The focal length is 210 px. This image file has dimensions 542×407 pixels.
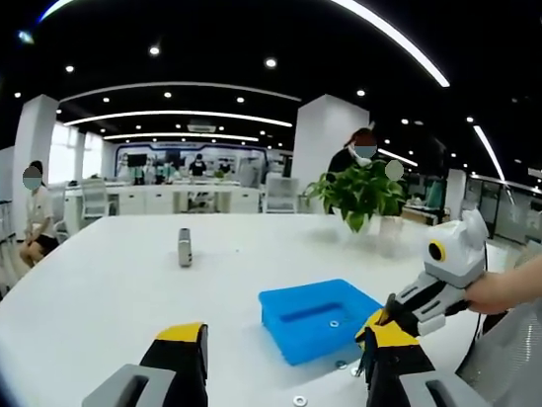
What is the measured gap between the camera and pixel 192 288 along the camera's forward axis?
372 millimetres

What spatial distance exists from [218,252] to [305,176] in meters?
3.090

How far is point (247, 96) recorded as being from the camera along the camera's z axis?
400.5 centimetres

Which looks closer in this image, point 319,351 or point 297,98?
point 319,351

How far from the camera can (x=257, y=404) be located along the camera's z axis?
141 millimetres

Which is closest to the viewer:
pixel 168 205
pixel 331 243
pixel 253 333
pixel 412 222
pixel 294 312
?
pixel 253 333

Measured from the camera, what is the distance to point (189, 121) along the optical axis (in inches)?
194.08

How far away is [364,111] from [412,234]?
118.68 inches

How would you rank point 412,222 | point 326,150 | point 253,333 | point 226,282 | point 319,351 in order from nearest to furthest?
point 319,351, point 253,333, point 226,282, point 412,222, point 326,150

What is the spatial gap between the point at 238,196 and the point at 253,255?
2258mm

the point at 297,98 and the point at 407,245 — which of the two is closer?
the point at 407,245

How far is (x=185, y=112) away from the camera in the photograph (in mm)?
4220

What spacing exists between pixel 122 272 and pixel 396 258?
0.821 m

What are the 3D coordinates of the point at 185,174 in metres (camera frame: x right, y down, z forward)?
(-2.260, -0.800, 5.132)

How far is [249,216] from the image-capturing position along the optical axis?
1111 millimetres

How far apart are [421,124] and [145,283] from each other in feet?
15.311

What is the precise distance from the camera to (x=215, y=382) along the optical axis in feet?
0.546

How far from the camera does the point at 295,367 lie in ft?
0.654

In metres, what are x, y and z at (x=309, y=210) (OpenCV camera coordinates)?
(0.543, 0.103, 2.906)

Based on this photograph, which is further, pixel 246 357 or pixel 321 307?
pixel 321 307

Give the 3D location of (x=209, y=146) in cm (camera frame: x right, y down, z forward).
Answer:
(-160.5, -150.0, 515.8)

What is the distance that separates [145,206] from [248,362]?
103.39 inches

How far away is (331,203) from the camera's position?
2.526 ft
